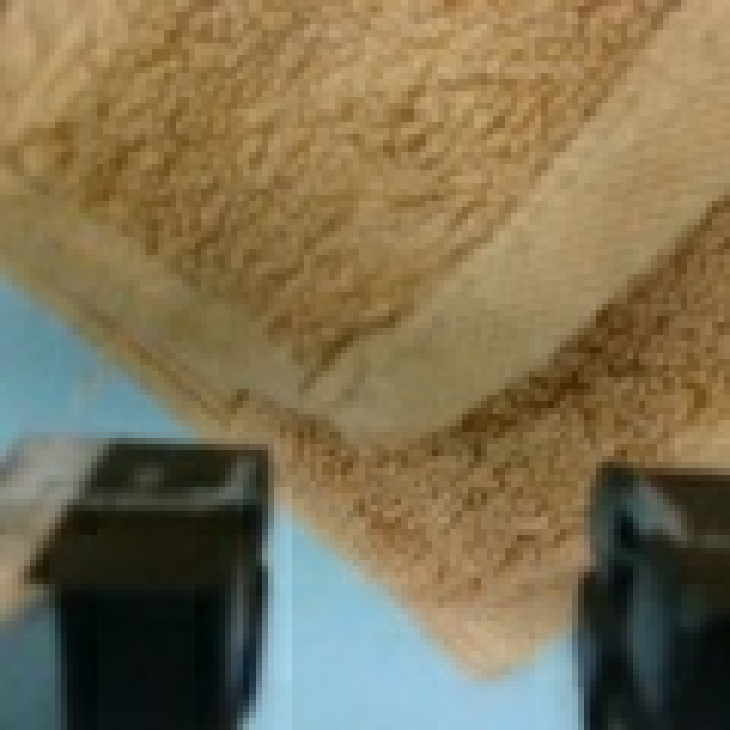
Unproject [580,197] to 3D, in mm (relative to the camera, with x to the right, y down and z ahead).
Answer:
(20, -21, 99)

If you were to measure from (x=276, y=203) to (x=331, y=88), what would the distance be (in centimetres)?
1.4

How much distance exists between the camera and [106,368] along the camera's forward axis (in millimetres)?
118

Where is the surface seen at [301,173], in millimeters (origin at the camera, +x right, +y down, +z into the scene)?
(-10, -24, 100)

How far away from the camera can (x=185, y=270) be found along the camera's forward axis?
104 mm

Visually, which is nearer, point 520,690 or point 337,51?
point 337,51

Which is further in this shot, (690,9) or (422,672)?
(422,672)

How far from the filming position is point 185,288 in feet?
0.345

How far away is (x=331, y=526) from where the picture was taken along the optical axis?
12.1 centimetres

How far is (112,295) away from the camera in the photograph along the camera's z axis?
0.107 metres

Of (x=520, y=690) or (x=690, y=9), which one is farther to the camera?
(x=520, y=690)

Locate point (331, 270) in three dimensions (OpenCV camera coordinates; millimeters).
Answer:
(-7, -14, 103)

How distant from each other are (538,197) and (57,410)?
67 mm

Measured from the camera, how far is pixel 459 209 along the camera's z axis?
101 millimetres

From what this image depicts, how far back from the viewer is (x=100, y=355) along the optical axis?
0.383ft

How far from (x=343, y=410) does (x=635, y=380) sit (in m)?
0.035

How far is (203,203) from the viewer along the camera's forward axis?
10.1cm

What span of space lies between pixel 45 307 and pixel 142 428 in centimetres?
1.9

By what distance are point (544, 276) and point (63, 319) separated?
0.195ft

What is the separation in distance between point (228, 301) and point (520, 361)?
0.034 metres

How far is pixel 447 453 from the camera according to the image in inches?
4.46
